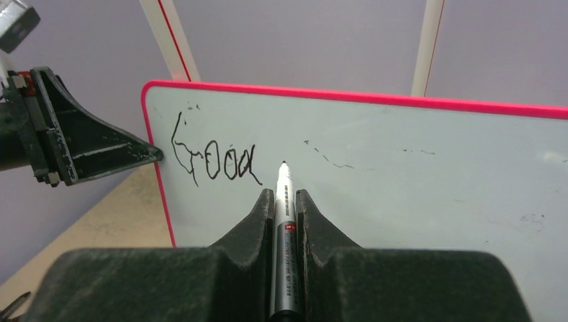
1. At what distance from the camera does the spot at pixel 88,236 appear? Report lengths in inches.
21.2 in
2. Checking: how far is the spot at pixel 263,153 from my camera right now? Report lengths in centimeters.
25.0 cm
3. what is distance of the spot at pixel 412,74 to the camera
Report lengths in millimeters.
529 mm
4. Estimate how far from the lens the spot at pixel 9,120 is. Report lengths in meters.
0.233 m
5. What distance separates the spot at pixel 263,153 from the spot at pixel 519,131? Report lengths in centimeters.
17.6 cm
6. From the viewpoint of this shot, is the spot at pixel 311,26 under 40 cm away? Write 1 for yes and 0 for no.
0
